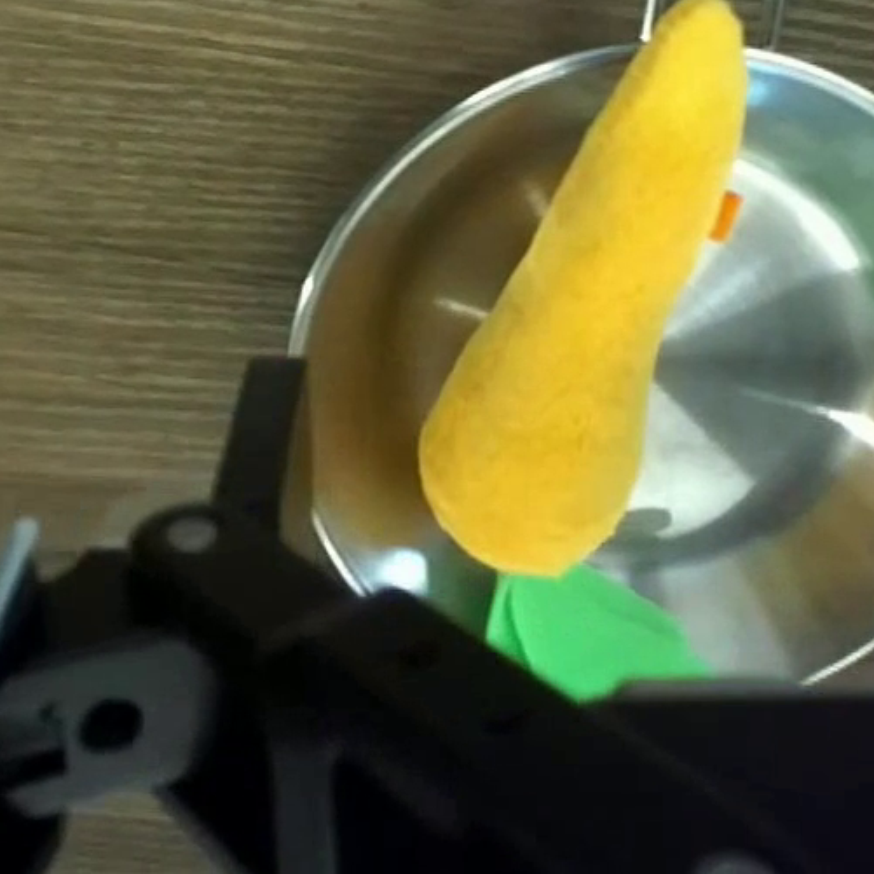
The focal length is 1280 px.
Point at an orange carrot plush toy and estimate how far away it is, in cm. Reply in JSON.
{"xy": [594, 309], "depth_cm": 20.5}
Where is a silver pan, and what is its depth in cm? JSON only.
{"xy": [791, 351], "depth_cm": 25.6}
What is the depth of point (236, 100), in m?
0.247
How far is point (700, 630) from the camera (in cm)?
25.9
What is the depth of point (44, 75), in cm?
24.6
